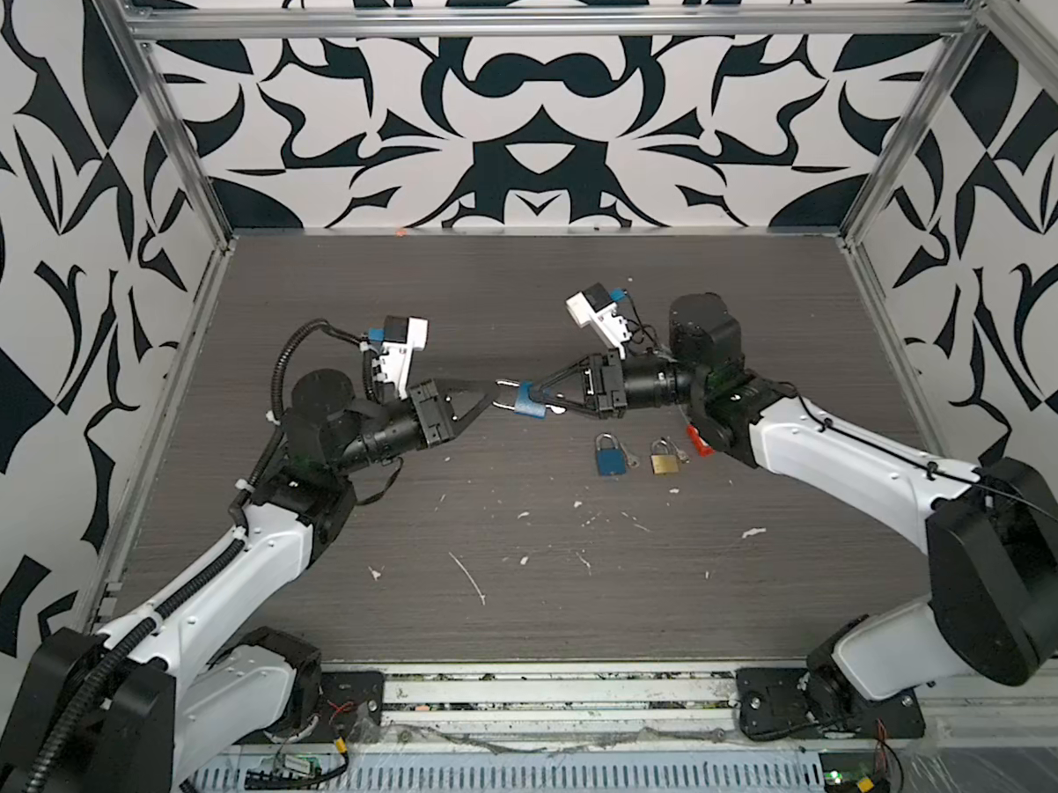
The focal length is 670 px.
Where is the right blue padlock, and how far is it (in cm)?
(610, 463), 95.7 cm
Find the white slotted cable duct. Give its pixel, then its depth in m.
(751, 770), 0.724 m
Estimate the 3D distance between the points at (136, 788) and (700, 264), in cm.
107.8
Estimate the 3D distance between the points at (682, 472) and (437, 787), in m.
0.485
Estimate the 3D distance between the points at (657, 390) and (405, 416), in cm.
26.5
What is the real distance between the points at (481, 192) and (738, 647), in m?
0.817
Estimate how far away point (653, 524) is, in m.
0.898
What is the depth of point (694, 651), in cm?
79.9
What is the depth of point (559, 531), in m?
0.894
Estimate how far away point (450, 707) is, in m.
0.766
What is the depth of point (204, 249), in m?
1.271
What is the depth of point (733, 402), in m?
0.652
